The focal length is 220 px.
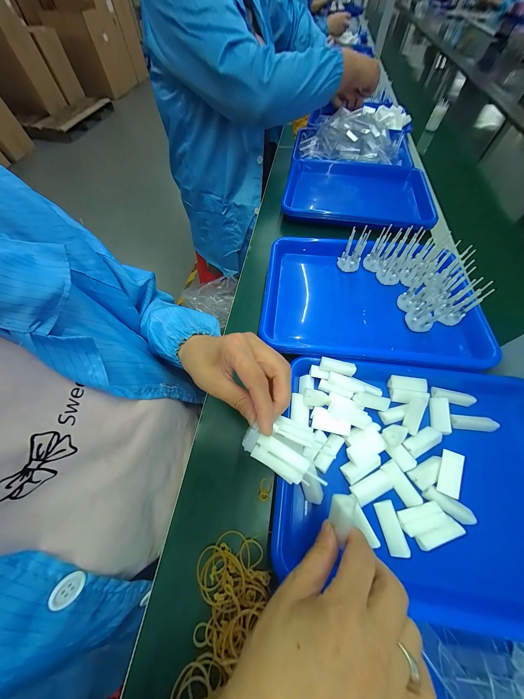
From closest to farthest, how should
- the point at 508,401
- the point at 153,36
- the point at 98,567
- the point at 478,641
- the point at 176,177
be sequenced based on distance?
the point at 98,567, the point at 478,641, the point at 508,401, the point at 153,36, the point at 176,177

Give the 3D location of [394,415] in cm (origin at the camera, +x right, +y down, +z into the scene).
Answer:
(17.3, 8.6, 29.1)

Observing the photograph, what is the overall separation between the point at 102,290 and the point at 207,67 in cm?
66.0

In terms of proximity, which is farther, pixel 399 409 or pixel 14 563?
pixel 399 409

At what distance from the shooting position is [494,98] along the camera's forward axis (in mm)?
1458

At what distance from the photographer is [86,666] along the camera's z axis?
0.210 metres

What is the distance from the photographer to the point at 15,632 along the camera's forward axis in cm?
13.2

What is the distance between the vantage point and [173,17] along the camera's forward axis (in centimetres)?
48.8

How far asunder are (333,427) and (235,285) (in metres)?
0.812

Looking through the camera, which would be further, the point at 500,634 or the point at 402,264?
the point at 402,264

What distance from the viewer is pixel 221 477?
0.930ft

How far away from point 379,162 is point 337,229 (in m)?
0.303

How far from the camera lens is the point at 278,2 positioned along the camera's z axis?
712 millimetres

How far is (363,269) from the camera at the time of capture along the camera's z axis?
0.421m

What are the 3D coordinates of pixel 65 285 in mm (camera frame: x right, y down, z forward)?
(-142, -46, 160)

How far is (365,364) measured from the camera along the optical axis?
12.40 inches

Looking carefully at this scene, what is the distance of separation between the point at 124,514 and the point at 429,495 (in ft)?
1.025

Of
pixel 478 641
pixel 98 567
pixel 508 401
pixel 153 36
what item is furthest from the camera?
pixel 153 36

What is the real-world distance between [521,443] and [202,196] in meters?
1.046

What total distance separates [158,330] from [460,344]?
16.28 inches

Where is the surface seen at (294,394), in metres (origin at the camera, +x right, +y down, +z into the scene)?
(0.042, 0.058, 0.284)

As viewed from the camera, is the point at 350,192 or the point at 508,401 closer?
the point at 508,401

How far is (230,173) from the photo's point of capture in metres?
0.742
